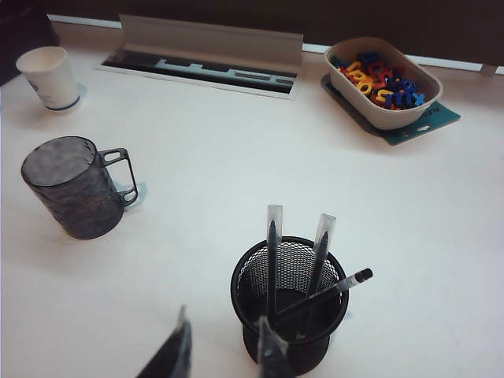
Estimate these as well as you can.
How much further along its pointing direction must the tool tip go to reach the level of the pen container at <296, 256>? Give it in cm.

Around 17.7 centimeters.

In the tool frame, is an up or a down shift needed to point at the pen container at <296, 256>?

Down.

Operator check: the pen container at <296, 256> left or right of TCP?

Right.

